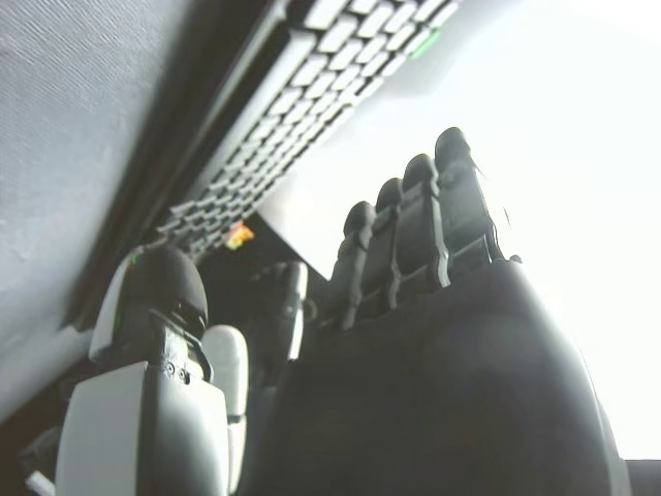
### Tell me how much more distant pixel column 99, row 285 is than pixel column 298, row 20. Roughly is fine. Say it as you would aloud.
One hundred fifty millimetres

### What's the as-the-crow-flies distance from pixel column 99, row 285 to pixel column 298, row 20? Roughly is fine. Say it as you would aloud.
Two hundred fifty-one millimetres

